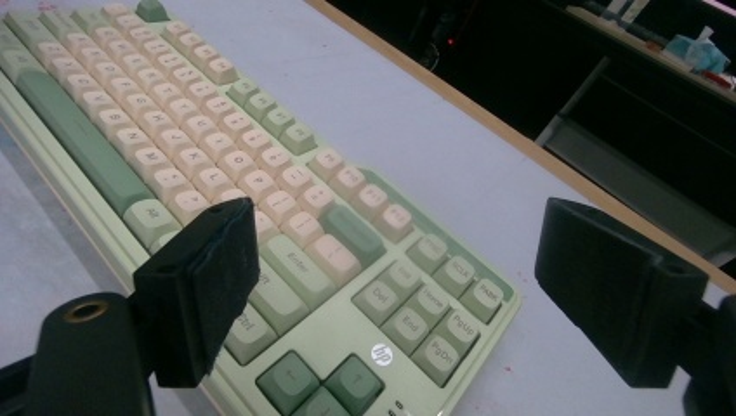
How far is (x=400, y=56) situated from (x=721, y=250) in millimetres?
1509

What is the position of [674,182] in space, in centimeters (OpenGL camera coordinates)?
(114.8, 9.3, -139.8)

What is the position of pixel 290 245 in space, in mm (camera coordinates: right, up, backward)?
(-38, -19, -188)

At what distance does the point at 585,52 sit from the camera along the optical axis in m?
1.418

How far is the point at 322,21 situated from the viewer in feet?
1.650

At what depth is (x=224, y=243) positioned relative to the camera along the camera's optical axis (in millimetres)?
80

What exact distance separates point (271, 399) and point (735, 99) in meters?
1.229

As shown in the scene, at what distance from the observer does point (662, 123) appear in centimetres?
134.6

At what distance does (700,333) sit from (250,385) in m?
0.139

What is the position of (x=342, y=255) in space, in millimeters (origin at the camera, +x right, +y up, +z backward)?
(-12, -24, -192)

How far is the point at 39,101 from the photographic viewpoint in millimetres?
203

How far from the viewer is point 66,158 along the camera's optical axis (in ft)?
0.625

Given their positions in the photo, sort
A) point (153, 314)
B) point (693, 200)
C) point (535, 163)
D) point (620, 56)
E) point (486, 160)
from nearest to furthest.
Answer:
point (153, 314) → point (486, 160) → point (535, 163) → point (620, 56) → point (693, 200)

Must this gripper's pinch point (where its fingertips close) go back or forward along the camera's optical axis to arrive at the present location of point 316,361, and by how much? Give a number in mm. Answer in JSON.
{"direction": "forward", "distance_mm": 47}

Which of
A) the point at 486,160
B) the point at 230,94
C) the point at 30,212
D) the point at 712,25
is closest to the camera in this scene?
the point at 30,212

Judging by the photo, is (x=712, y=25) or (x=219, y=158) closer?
(x=219, y=158)

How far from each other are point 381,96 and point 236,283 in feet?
1.155

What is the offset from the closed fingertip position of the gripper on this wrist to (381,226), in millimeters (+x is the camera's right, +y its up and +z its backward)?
(-1, -4, -103)

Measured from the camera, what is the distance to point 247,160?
0.218 meters

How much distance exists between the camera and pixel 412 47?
179.3 cm

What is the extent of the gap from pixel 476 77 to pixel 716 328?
1932 millimetres

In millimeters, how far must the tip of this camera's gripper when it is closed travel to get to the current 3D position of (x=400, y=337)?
82

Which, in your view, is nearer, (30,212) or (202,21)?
(30,212)

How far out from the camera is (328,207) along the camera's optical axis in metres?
0.213

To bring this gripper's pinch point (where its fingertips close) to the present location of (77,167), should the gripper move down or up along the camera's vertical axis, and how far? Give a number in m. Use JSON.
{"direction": "up", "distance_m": 0.027}

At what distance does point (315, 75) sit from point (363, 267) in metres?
0.262
